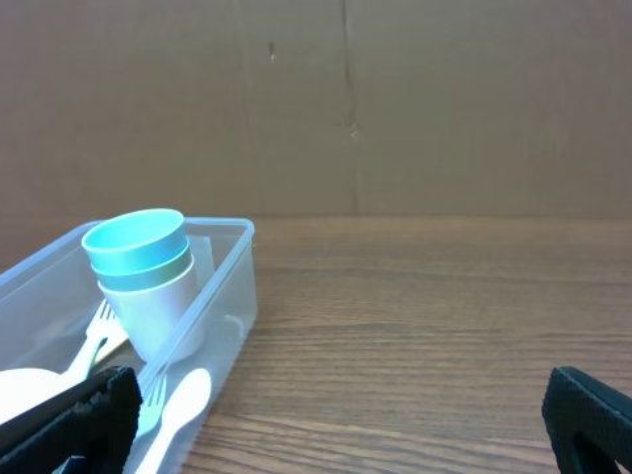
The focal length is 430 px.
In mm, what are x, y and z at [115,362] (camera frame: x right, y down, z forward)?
(-180, 114, 393)

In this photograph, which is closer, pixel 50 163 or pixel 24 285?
pixel 24 285

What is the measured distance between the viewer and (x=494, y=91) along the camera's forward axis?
0.519m

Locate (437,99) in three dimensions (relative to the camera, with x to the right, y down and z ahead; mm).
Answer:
(157, -176, 539)

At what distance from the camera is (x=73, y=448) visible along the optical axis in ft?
0.250

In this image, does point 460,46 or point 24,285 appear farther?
point 460,46

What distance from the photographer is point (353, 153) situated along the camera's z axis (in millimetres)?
596

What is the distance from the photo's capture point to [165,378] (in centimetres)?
25.1

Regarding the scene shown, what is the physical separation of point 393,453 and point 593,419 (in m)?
0.236

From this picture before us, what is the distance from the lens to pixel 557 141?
20.79 inches

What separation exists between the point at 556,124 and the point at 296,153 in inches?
13.50

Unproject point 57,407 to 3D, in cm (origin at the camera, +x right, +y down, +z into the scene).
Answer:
(-4.4, 2.9, 7.4)

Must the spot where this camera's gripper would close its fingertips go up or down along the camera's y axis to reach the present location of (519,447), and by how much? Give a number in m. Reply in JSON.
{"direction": "down", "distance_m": 0.105}

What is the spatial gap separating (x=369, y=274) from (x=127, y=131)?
0.437 metres

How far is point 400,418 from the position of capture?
0.307m

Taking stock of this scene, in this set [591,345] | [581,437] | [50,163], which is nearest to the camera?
[581,437]

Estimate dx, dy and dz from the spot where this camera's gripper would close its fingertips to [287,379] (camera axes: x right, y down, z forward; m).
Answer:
(-0.027, 0.084, 0.260)

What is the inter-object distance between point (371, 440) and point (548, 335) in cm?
19.1

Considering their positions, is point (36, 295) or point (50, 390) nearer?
point (50, 390)

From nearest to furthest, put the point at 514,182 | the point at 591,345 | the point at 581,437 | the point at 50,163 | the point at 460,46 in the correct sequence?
the point at 581,437 → the point at 591,345 → the point at 460,46 → the point at 514,182 → the point at 50,163

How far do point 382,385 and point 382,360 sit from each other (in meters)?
0.029

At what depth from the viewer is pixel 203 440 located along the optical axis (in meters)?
0.310

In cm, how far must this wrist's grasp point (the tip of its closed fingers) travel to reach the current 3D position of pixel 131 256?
26.7

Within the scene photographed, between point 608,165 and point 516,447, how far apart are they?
418 millimetres

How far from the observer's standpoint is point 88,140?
0.682 m

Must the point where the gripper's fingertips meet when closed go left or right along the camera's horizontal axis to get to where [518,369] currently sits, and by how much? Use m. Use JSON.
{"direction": "right", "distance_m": 0.159}

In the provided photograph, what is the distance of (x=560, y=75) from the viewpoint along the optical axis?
49.4 centimetres
